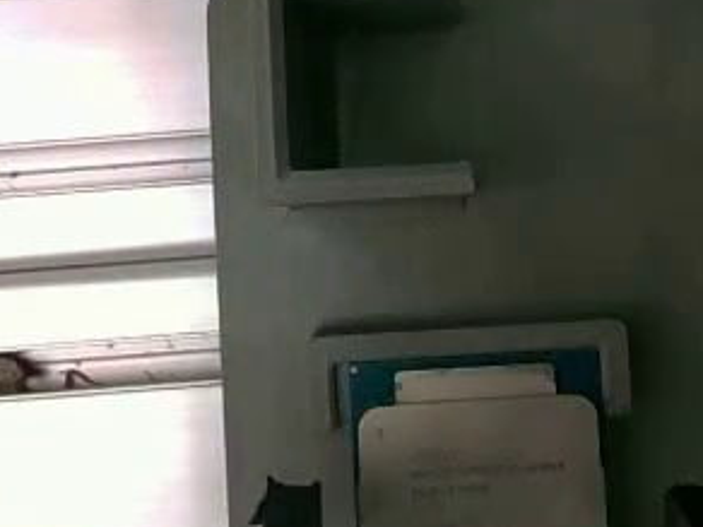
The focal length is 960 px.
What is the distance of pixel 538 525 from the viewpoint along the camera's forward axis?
171mm

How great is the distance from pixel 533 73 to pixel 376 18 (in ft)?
0.110

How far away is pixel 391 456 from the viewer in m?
0.172

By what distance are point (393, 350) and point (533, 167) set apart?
44 millimetres

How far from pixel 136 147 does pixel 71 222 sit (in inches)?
0.77

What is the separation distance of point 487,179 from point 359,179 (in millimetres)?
44

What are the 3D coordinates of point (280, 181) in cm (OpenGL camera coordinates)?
(-1.0, 1.3, -14.5)

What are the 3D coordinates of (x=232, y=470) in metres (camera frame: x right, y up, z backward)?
(-0.022, -0.039, -0.190)

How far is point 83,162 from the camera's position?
19.5 cm

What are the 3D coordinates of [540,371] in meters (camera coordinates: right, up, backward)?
(0.034, -0.019, -0.172)

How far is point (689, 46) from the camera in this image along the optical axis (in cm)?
17.7

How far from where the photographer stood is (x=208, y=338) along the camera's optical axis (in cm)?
19.5

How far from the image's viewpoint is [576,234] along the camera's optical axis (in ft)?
0.595

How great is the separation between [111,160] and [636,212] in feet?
0.342

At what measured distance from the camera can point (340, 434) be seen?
176mm

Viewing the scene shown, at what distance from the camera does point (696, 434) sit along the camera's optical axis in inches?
7.21

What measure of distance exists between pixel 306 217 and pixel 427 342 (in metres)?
0.034

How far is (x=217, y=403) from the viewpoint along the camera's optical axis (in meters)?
0.193
